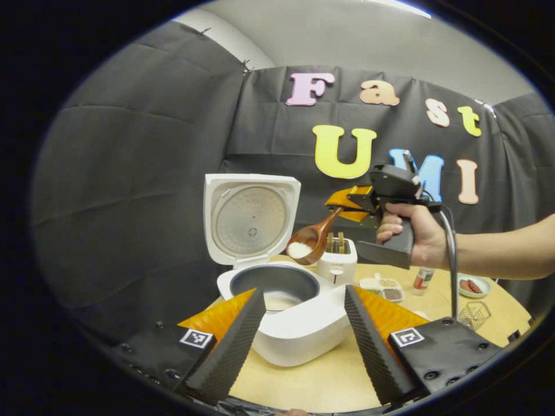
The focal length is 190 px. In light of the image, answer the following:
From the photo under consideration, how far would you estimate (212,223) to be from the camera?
396 millimetres

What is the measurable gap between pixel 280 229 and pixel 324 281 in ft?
0.67

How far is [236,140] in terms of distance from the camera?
103.6 cm

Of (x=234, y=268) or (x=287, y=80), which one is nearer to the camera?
(x=234, y=268)

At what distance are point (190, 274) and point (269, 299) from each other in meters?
0.64

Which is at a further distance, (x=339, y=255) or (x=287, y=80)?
(x=287, y=80)

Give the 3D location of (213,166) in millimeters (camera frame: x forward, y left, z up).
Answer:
(992, 375, 266)

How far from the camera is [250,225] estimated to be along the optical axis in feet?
1.52

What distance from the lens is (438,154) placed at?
71.7 centimetres

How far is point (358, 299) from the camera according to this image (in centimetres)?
10.9

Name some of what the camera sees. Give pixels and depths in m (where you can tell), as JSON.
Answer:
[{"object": "small plate", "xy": [473, 286]}, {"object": "wooden table", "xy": [331, 378]}, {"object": "white toaster", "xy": [336, 264], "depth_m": 0.547}, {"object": "bottle", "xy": [424, 278], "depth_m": 0.465}, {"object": "dark inner pot", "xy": [274, 282], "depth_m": 0.501}, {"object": "wire chopstick holder", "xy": [473, 315]}]

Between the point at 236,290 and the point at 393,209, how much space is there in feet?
1.25

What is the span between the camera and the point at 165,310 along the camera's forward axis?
704mm

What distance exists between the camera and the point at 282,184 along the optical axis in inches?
18.01

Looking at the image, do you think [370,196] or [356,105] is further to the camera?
[356,105]

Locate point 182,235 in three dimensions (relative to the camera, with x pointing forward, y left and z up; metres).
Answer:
(0.859, 0.495, -0.156)

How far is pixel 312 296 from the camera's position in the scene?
42.1 cm

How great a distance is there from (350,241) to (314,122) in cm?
75.3
